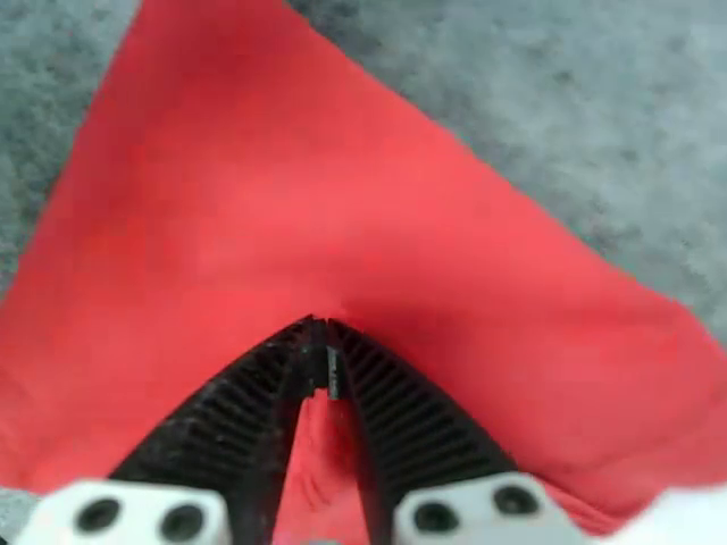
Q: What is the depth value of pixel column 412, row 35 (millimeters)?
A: 118 millimeters
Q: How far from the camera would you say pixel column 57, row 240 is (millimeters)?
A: 139 millimeters
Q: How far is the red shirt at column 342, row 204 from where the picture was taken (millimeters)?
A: 132 millimeters
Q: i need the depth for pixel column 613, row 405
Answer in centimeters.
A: 14.7 centimeters
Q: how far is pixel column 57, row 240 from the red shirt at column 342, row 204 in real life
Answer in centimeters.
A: 7.7 centimeters
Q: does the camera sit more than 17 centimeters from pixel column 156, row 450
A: No
